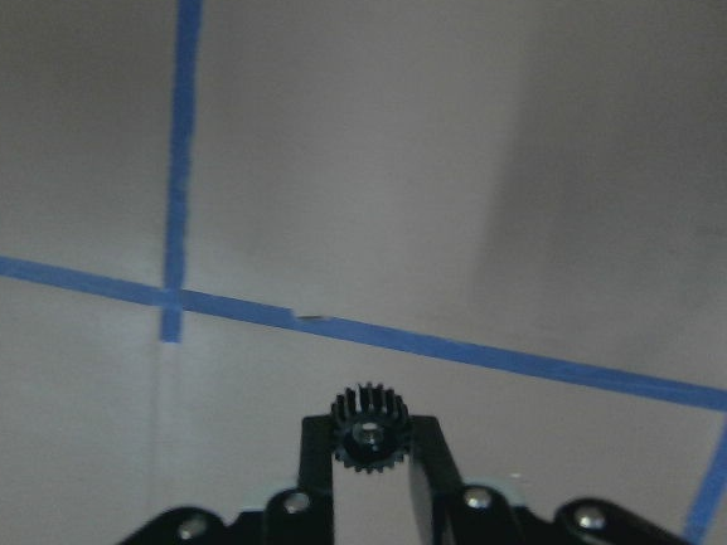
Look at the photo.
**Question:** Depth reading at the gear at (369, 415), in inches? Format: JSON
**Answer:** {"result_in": 6}

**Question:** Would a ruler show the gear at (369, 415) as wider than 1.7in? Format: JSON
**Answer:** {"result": false}

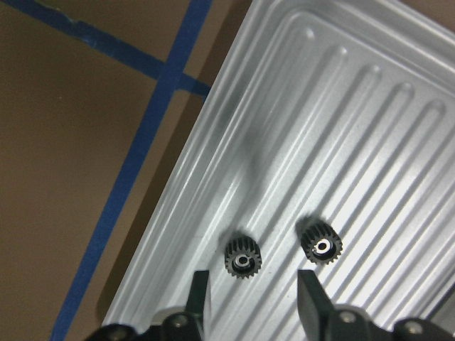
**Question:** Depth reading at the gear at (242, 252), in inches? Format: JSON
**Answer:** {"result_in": 7}

